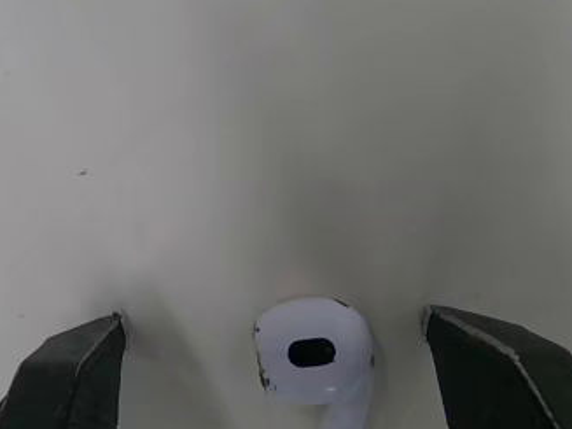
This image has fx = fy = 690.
If you measured straight from the surface at <125, 219> to the surface at <270, 168> with a ruler, what would you get?
Answer:
Looks like 2.2 centimeters.
Range to the surface at <296, 210>?
Answer:
It's roughly 9.7 centimeters from the lens.
How far does the surface at <273, 84> lie from the point of view of this shot?
Answer:
About 9.3 centimeters from the camera.
What is the distance between the camera and the surface at <310, 333>?
Answer:
9.8 centimeters.
Give the depth of the surface at <125, 219> relative to the camera.
Answer:
The surface at <125, 219> sits about 9.7 centimeters away.
what is distance of the surface at <490, 196> to the camera
Answer:
Somewhere near 9.9 centimeters.
